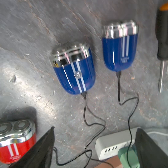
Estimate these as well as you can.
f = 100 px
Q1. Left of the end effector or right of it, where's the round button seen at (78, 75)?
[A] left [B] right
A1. [A] left

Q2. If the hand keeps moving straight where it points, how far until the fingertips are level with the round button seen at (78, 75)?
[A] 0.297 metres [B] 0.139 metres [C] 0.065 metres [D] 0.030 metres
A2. [C] 0.065 metres

